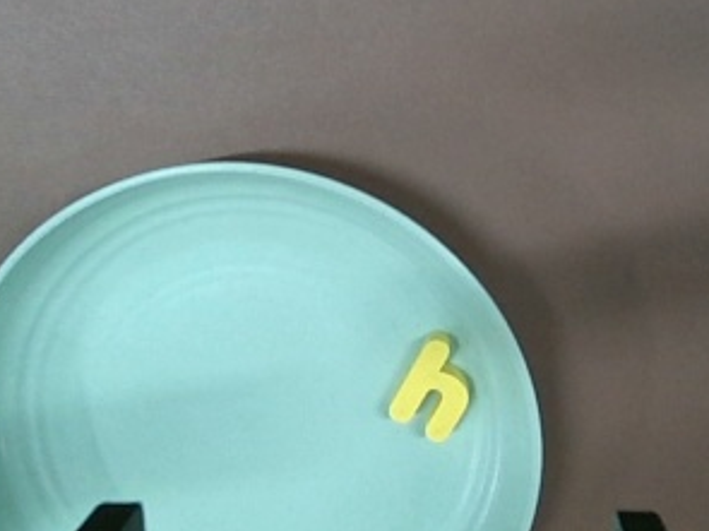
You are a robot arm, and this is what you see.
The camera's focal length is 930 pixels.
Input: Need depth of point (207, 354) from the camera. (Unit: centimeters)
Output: 33.6 cm.
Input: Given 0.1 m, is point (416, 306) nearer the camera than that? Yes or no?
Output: No.
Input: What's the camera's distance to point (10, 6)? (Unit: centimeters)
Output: 31.5 cm.
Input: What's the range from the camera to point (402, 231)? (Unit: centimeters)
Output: 29.7 cm.
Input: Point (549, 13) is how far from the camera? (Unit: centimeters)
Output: 29.5 cm.
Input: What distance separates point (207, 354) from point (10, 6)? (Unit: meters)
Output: 0.135 m.
